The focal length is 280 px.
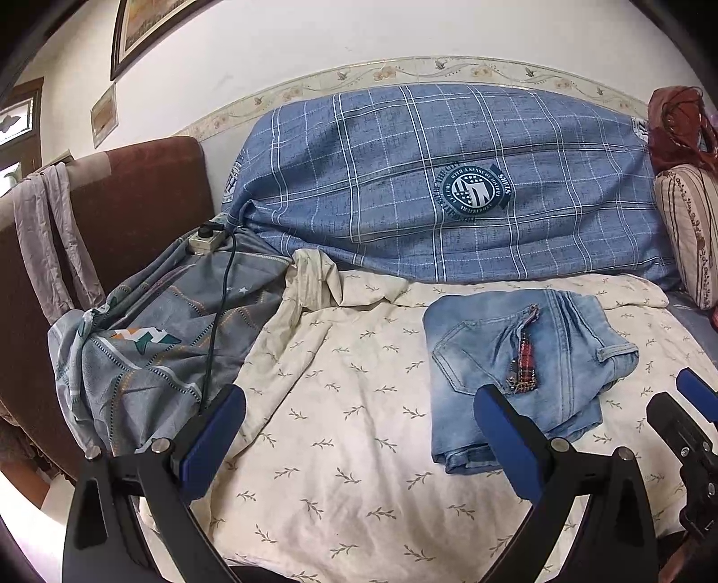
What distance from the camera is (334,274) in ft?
1.578

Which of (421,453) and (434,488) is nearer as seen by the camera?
(434,488)

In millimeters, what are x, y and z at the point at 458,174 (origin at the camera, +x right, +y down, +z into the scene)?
(203, -270, 480)

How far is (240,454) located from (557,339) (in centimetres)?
36.9

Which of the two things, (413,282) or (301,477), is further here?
(413,282)

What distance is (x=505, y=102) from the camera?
1.356ft

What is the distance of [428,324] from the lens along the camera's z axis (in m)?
0.353

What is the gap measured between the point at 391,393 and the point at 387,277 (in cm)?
24.5

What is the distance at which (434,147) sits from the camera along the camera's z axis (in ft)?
1.546

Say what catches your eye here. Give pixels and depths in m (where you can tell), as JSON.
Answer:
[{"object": "black cord", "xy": [219, 314]}, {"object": "power strip", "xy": [204, 240], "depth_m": 0.523}, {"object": "pale grey cloth", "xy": [50, 242]}]

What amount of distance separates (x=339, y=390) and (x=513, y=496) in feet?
0.757

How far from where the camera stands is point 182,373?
11.29 inches

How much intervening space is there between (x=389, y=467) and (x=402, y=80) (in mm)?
925

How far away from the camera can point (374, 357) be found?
37.5cm

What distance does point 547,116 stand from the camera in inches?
15.24

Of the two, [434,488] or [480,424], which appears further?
[434,488]

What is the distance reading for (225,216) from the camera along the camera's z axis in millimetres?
611

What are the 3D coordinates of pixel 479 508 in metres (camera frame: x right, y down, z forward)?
(0.107, 0.176, 0.176)
